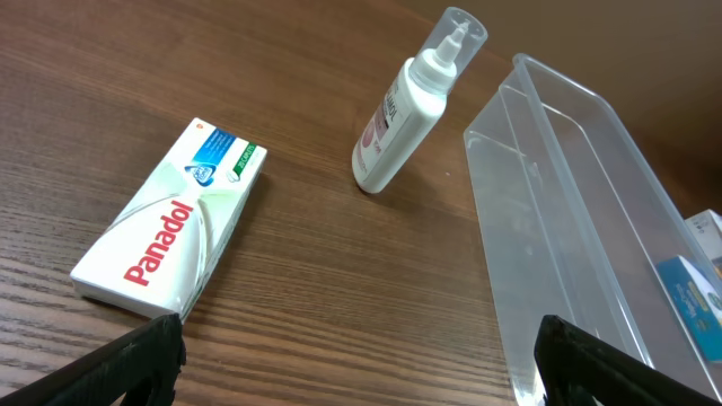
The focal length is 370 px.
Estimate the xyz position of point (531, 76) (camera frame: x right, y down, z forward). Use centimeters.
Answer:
(16.7, -12.6, 35.8)

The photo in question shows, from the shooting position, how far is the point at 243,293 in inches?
8.40

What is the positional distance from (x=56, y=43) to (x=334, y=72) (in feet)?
0.74

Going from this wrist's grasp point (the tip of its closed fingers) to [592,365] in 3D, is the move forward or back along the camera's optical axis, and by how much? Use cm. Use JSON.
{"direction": "back", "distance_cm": 2.3}

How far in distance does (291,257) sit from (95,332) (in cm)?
10.8

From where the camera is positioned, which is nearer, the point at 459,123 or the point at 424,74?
the point at 424,74

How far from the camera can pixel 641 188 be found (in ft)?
1.08

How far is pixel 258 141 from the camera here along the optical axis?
0.929 ft

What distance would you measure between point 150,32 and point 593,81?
2.246ft

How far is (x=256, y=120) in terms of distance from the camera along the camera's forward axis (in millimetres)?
295

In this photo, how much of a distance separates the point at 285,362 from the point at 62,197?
0.502 ft

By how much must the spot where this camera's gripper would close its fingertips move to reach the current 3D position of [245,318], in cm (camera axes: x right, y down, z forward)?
(-6.5, 3.1, 11.1)

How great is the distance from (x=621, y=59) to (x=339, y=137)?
56.8cm

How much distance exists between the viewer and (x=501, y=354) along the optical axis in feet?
0.88

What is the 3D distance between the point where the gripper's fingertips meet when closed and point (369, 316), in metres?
0.15

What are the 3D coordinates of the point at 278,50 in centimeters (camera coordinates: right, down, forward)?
(-8.3, -15.1, 35.9)

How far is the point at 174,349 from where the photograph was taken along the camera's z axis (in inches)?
3.58

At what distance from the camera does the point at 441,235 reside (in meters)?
0.31

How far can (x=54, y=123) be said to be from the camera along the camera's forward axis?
0.726 ft

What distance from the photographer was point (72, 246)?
18.9cm

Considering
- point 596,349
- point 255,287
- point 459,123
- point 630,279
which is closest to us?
point 596,349

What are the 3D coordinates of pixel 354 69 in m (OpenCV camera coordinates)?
(-0.008, -0.147, 0.399)

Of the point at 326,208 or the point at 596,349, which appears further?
the point at 326,208

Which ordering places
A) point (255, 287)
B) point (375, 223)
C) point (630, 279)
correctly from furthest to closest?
point (630, 279) → point (375, 223) → point (255, 287)

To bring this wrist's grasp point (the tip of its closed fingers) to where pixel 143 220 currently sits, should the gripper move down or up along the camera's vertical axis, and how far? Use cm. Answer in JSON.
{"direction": "up", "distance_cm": 2.5}

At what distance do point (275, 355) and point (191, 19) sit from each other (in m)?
0.30
